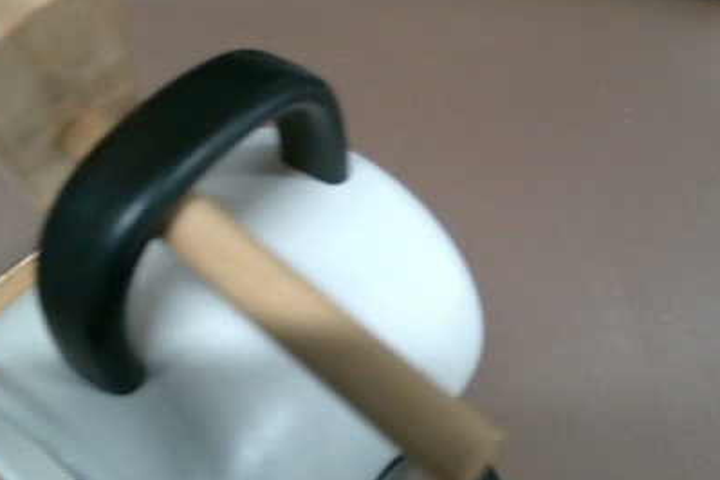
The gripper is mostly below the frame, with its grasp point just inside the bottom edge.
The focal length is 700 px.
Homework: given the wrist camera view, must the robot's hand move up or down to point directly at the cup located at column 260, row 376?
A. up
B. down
A

